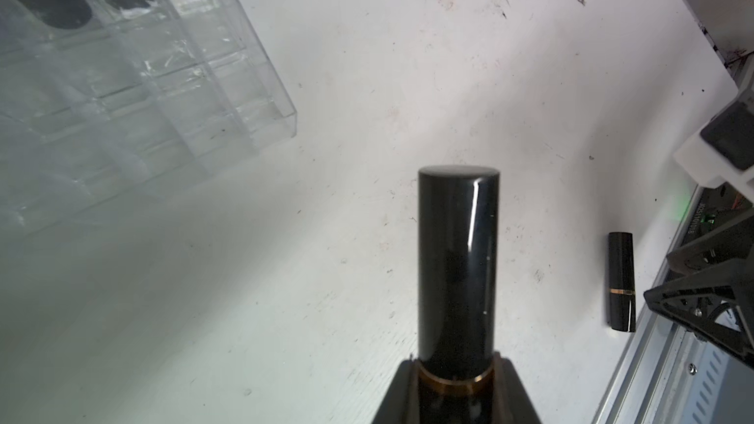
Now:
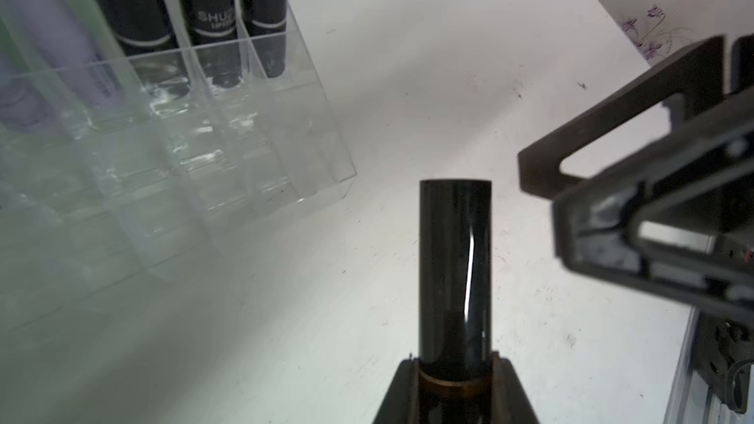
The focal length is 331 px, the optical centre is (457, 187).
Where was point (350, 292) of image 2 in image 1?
[305, 232]
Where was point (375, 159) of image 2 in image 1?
[330, 92]
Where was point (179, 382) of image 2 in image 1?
[135, 318]
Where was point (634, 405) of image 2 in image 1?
[597, 333]
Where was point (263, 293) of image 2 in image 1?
[212, 234]
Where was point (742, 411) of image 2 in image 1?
[705, 338]
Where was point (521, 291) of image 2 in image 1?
hidden
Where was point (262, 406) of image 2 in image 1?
[220, 338]
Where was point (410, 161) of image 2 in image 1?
[370, 93]
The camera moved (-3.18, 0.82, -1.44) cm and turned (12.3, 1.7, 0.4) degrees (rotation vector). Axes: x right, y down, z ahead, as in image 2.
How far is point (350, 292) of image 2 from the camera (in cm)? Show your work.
Same point in image 1: (305, 232)
Lens distortion: small
Corrected for the turn = (305, 232) rotated by (-12.3, -1.7, -0.4) degrees = (285, 310)
Disparity in x = 285 - 350 = -65 px
Pixels from centre = 285 - 457 = -172 px
Depth = (focal length · move right - pixels from centre · move ahead) / disparity = (331 · (-3.18) - (-172) · (-1.44)) / (-65) = (-1052.58 - 247.68) / (-65) = -1300.26 / (-65) = 20.0 cm
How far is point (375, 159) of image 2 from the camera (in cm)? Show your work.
Same point in image 1: (330, 92)
Lens distortion: small
Corrected for the turn = (330, 92) rotated by (-12.3, -1.7, -0.4) degrees = (323, 166)
Disparity in x = 323 - 375 = -52 px
Pixels from centre = 323 - 457 = -134 px
Depth = (focal length · move right - pixels from centre · move ahead) / disparity = (331 · (-3.18) - (-134) · (-1.44)) / (-52) = (-1052.58 - 192.96) / (-52) = -1245.54 / (-52) = 24.0 cm
